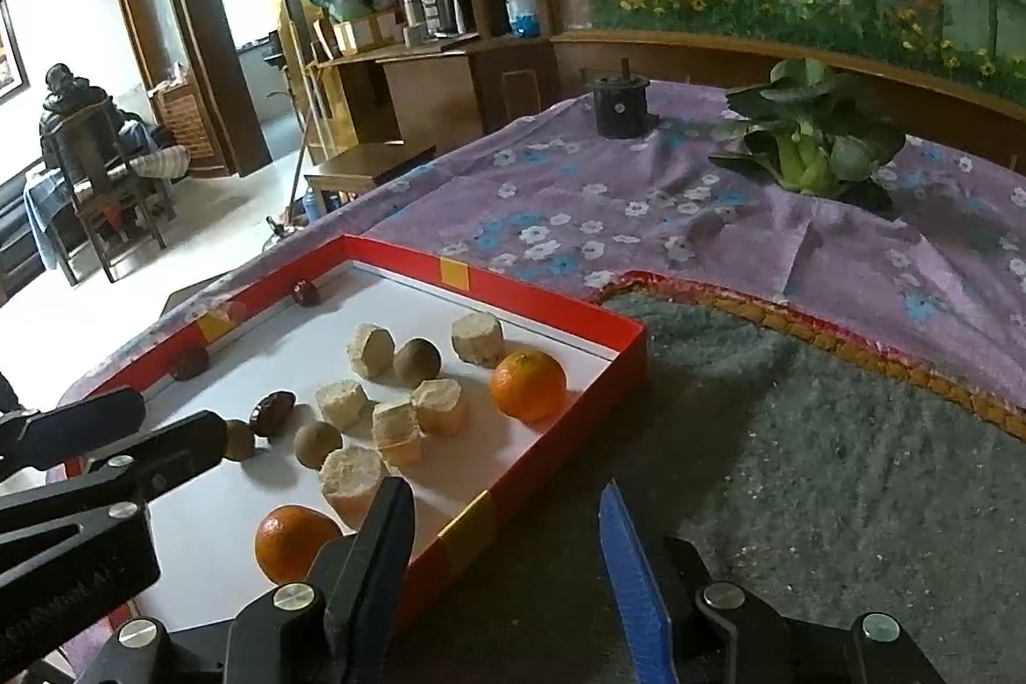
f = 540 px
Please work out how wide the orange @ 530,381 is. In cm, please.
3.4 centimeters
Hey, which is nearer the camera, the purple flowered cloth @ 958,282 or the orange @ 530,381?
the orange
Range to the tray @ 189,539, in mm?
214 millimeters
